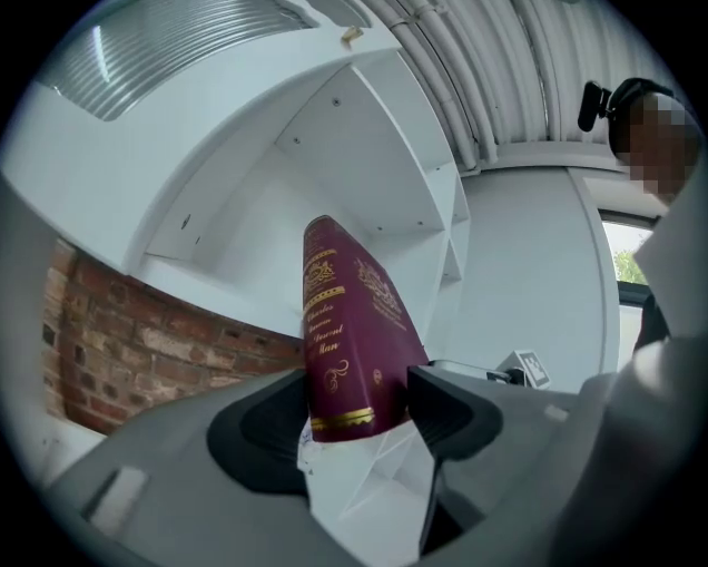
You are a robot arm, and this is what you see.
depth order the book @ (353, 333) vs the surface at (395, 138) - farther: The surface at (395, 138)
the surface at (336, 139) depth estimate: 25.4 centimeters
lens-to-surface at (510, 321) distance: 62.3 centimeters
the surface at (230, 212) ↔ the book @ (353, 333) distance: 31.9 centimeters
farther of the surface at (213, 323) and the surface at (296, 364): The surface at (296, 364)
closer: the surface at (420, 226) or the surface at (230, 212): The surface at (230, 212)
